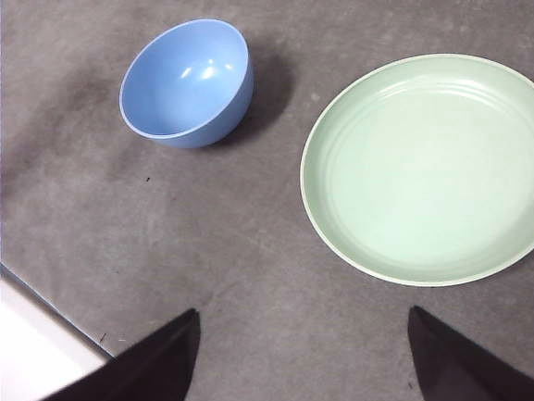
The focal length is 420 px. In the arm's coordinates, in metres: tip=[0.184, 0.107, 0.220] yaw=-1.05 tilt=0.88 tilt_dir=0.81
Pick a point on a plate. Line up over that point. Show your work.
Plate: at (437, 168)
Where the gripper would land: (395, 385)
Offset right in the image ≈ 0.050 m
Offset up in the image ≈ 0.162 m
Image right, in the arm's axes = (cos(yaw), sin(yaw)) = (cos(-1.05), sin(-1.05)) = (0.498, -0.867)
Image up, in the arm's axes = (-sin(yaw), cos(yaw)) = (0.867, 0.498)
Move = offset right × image right + offset up × image up = 0.050 × (0.498, -0.867) + 0.162 × (0.867, 0.498) = (0.165, 0.037) m
Target = tip + move = (0.184, 0.107) + (0.165, 0.037) = (0.349, 0.144) m
Distance to move = √(0.165² + 0.037²) = 0.169 m
Already lined up (within 0.02 m)? 0.169 ≥ 0.02, so no
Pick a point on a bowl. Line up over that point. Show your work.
Bowl: at (187, 83)
Where the gripper would land: (395, 385)
Offset right in the image ≈ -0.184 m
Offset up in the image ≈ 0.298 m
Image right, in the arm's axes = (cos(yaw), sin(yaw)) = (cos(-1.05), sin(-1.05)) = (0.498, -0.867)
Image up, in the arm's axes = (-sin(yaw), cos(yaw)) = (0.867, 0.498)
Move = offset right × image right + offset up × image up = -0.184 × (0.498, -0.867) + 0.298 × (0.867, 0.498) = (0.167, 0.308) m
Target = tip + move = (0.184, 0.107) + (0.167, 0.308) = (0.351, 0.415) m
Distance to move = √(0.167² + 0.308²) = 0.350 m
Already lined up (within 0.02 m)? 0.350 ≥ 0.02, so no
